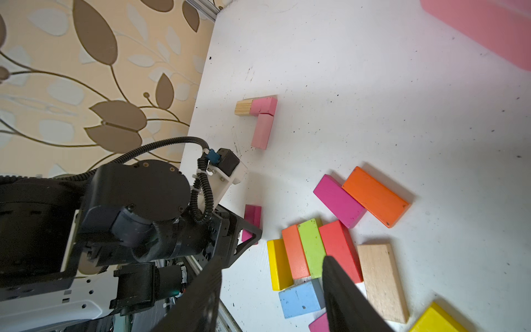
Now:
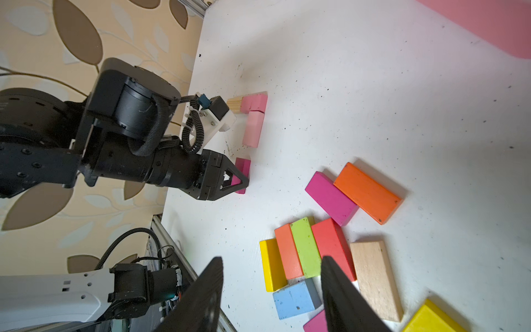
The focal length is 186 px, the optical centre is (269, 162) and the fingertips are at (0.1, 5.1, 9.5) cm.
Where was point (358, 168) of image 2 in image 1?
[367, 173]
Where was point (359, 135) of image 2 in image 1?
[368, 140]
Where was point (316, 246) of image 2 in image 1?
[323, 247]
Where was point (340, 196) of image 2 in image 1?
[348, 199]
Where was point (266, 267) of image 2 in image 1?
[273, 266]
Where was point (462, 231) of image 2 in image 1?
[469, 237]
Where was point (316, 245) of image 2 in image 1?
[323, 247]
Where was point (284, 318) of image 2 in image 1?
[289, 317]
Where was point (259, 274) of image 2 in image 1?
[265, 274]
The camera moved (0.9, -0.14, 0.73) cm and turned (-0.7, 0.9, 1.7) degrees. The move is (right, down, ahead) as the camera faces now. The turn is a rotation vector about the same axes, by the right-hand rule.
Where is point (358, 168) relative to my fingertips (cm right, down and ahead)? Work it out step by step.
In image 1: (367, 173)
Lens distortion: small
With the camera's turn undone = (367, 173) rotated by (0.7, -0.9, -1.7) degrees = (363, 168)
Disparity in x = 363 - 358 = 5 px, too small to triangulate
Depth by eye ≈ 19.7 cm
Right of the camera = (x - centre x) * depth / focal length = (358 - 269) * 19.7 / 186 = 9.4 cm
Down from the camera = (y - centre y) * depth / focal length = (168 - 162) * 19.7 / 186 = 0.6 cm
From the fingertips = (right, down, depth) - fingertips = (9.4, 0.6, 19.7) - (0.1, 5.1, 9.5) = (9.3, -4.5, 10.2) cm
Between the fingers? no
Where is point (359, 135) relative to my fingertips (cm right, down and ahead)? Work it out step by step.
In image 1: (368, 140)
Lens distortion: small
With the camera's turn undone = (368, 140) rotated by (0.7, -0.9, -1.7) degrees = (364, 135)
Disparity in x = 364 - 359 = 5 px, too small to triangulate
Depth by eye ≈ 21.4 cm
Right of the camera = (x - centre x) * depth / focal length = (359 - 269) * 21.4 / 186 = 10.4 cm
Down from the camera = (y - centre y) * depth / focal length = (135 - 162) * 21.4 / 186 = -3.1 cm
From the fingertips = (right, down, depth) - fingertips = (10.4, -3.1, 21.4) - (0.1, 5.1, 9.5) = (10.3, -8.2, 11.9) cm
Between the fingers? no
